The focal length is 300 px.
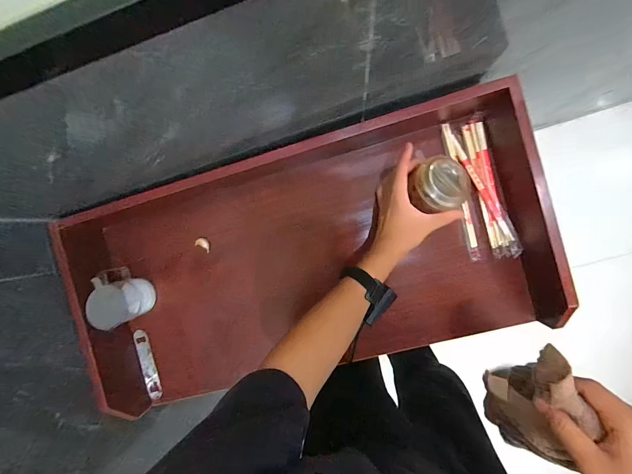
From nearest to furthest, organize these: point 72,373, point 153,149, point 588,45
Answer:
point 153,149, point 72,373, point 588,45

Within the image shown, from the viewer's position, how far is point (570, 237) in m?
1.604

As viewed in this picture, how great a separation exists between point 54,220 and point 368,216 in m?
0.558

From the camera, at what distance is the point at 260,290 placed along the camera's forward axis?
0.650 m

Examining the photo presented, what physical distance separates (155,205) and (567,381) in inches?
25.09

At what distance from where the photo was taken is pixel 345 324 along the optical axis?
1.366 feet

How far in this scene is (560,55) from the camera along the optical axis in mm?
1289

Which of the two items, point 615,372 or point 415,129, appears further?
point 615,372

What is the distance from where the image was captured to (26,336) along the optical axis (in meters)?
0.506

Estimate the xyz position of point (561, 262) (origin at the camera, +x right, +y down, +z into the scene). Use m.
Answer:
(0.361, 0.038, 0.444)

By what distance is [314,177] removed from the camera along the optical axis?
23.97 inches

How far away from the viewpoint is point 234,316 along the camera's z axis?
0.671 m

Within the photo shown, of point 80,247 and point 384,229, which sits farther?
point 80,247

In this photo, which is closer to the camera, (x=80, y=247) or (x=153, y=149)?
(x=153, y=149)

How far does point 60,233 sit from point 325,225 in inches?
19.12

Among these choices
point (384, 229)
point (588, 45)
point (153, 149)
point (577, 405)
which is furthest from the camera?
point (588, 45)

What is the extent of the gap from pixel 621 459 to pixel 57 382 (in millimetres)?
749

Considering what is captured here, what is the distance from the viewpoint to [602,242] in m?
1.483

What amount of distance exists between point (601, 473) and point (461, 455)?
13.96 inches

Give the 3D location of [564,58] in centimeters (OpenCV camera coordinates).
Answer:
(106.2, -76.4, 129.0)

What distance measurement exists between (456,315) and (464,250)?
127 millimetres

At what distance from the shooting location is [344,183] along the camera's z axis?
1.991 ft

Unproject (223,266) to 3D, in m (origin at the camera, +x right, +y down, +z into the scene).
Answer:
(-0.199, 0.064, 0.645)
